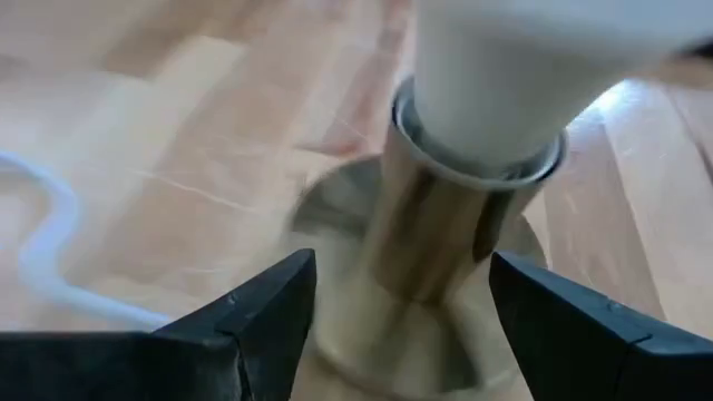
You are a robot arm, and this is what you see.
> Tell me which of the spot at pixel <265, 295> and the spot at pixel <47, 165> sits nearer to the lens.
spot at pixel <265, 295>
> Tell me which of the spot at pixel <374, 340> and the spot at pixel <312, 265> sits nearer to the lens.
spot at pixel <312, 265>
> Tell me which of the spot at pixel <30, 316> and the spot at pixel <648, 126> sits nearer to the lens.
spot at pixel <30, 316>
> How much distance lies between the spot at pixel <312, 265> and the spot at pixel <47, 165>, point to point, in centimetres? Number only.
15.6
